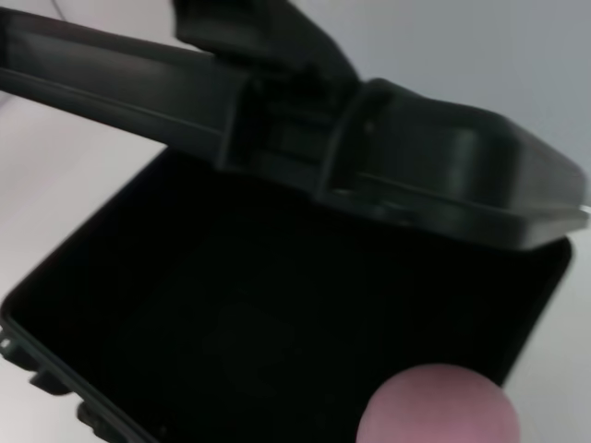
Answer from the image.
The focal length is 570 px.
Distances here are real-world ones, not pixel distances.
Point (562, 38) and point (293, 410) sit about 29.2 centimeters from each other.
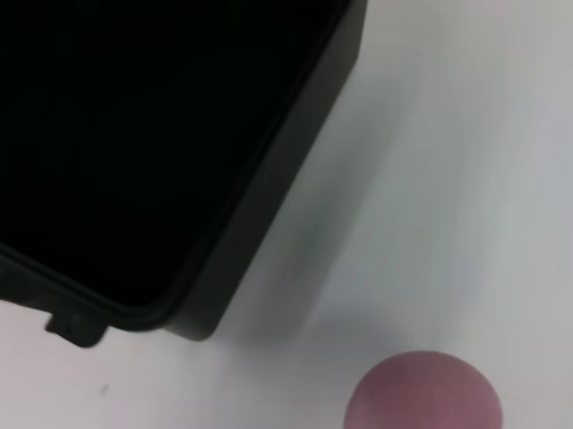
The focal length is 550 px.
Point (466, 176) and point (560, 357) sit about 10.1 centimeters from each other.
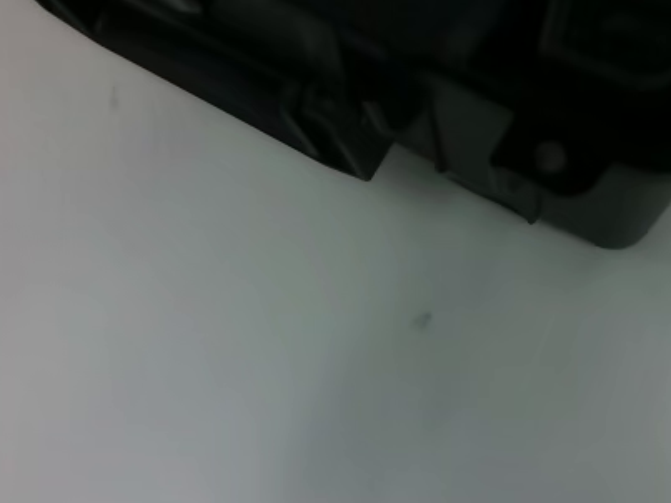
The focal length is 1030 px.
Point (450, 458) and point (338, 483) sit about 3.1 centimeters from each other.
